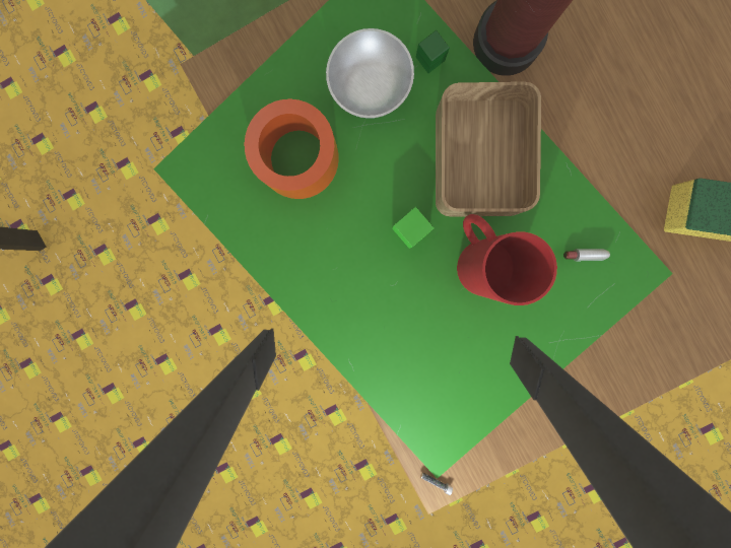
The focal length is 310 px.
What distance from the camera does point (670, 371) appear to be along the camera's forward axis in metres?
0.428

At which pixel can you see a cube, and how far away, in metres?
[432,51], 0.394 metres

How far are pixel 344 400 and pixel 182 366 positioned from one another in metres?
0.671

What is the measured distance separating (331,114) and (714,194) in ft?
1.619

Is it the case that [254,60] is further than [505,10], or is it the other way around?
[254,60]

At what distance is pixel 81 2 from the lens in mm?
1231

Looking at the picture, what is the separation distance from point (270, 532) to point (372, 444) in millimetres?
554

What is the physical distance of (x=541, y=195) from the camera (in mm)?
423

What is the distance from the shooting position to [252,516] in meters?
1.274

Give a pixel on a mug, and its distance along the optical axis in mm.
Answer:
[507,265], 423 mm

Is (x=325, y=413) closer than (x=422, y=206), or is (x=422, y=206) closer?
(x=422, y=206)

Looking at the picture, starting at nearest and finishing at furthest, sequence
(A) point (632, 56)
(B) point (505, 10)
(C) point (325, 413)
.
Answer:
1. (B) point (505, 10)
2. (A) point (632, 56)
3. (C) point (325, 413)

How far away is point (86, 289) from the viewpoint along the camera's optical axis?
1264mm

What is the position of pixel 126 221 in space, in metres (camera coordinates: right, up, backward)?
(-0.959, 0.210, -1.252)

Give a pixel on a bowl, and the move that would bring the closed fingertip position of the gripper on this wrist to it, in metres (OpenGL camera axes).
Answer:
(370, 73), offset (-0.006, 0.302, -0.281)

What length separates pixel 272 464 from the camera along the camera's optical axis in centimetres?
126.6

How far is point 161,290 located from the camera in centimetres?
125.7

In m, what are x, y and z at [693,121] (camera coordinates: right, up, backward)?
(0.440, 0.205, -0.418)

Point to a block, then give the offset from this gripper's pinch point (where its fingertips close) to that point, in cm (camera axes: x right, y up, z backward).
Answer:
(412, 227), offset (4.7, 9.0, -25.4)

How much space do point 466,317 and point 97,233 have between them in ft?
4.876

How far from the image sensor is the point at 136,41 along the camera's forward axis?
4.037 feet

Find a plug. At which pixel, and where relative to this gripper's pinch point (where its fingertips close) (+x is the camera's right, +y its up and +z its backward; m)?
(587, 254), offset (0.278, 0.058, -0.269)

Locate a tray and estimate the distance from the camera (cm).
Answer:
[487,148], 42.0 cm
